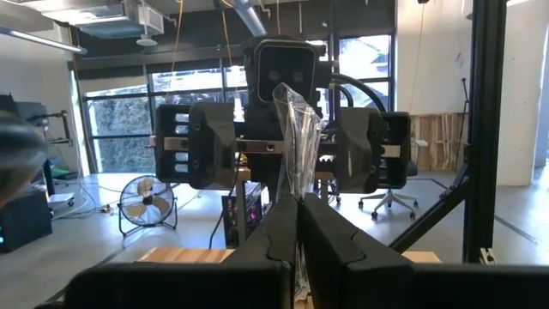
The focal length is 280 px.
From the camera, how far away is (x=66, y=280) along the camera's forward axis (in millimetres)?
2163

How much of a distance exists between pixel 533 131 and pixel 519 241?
1.856m

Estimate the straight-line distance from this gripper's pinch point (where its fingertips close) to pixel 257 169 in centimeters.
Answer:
10.3

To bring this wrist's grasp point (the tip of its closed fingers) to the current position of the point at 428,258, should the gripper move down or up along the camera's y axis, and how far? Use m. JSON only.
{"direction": "down", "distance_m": 0.226}

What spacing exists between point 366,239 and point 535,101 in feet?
15.263

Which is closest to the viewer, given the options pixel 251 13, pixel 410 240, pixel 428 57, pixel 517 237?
pixel 410 240

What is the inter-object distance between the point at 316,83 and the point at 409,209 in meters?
3.381

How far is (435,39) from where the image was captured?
372.0cm

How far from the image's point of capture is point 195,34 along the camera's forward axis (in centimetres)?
424.6

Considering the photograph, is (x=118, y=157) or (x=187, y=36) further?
(x=118, y=157)

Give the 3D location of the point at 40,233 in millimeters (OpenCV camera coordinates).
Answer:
(-2536, 817, 2959)

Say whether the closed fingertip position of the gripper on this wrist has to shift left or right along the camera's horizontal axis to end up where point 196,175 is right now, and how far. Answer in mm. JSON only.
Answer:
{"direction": "left", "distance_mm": 64}

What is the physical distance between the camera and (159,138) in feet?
0.644

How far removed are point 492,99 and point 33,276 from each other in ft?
10.211

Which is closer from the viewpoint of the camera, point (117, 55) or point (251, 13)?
point (251, 13)

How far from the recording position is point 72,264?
2377 millimetres

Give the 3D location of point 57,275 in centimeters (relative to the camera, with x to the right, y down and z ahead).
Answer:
(-177.6, 96.2, 222.6)

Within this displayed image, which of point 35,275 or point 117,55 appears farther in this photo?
point 117,55

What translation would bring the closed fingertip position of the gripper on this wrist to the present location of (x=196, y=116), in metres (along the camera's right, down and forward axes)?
(-0.063, -0.046, 0.073)

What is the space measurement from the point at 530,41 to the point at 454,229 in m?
2.599

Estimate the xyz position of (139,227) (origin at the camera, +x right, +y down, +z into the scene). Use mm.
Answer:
(-1514, 773, 3058)

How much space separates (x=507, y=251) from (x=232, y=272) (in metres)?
3.042

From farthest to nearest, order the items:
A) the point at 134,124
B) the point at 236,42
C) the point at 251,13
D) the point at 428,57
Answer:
1. the point at 134,124
2. the point at 236,42
3. the point at 428,57
4. the point at 251,13

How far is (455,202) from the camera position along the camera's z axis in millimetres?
495

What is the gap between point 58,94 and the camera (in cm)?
444.5

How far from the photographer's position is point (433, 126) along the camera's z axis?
13.221ft

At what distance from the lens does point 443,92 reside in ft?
12.512
